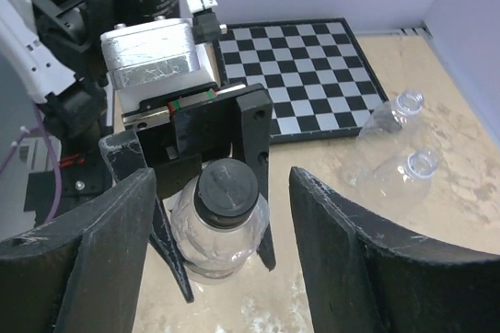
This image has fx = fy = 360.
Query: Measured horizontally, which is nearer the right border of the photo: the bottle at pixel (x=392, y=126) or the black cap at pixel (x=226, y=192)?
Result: the bottle
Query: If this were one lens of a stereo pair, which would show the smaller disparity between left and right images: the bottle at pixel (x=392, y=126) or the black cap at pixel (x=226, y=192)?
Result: the bottle
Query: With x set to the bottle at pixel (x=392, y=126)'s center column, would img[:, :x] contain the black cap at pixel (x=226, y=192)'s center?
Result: yes
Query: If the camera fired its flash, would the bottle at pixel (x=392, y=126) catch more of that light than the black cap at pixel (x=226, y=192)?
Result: no
